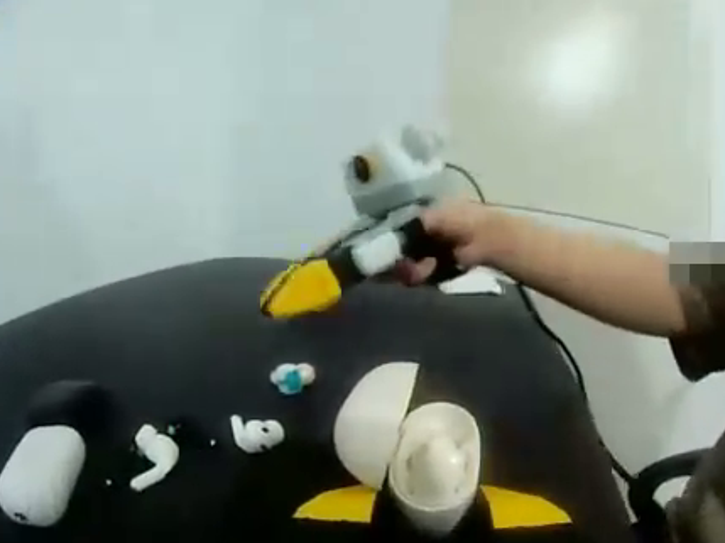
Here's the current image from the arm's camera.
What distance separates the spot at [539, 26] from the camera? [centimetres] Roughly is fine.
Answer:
About 57 cm
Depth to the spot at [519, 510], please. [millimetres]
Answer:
About 76 mm
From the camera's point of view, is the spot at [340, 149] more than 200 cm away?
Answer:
No
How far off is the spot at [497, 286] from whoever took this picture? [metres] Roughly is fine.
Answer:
About 0.54 m
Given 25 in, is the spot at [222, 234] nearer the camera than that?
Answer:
No
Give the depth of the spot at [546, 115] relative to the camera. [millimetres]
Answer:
About 603 mm
